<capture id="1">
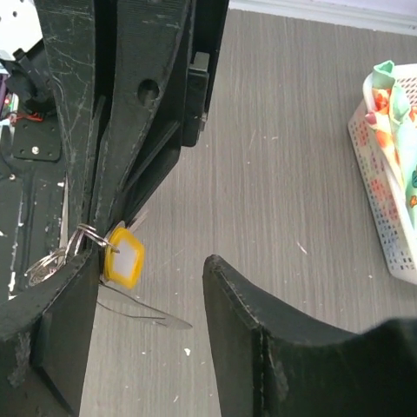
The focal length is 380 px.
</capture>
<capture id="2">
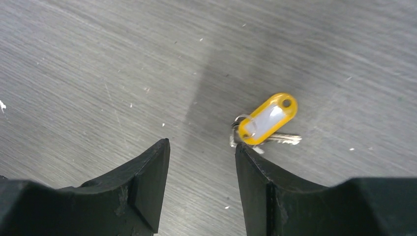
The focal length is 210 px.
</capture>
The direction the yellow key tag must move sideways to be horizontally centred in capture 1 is right.
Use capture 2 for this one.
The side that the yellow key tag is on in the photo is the right.
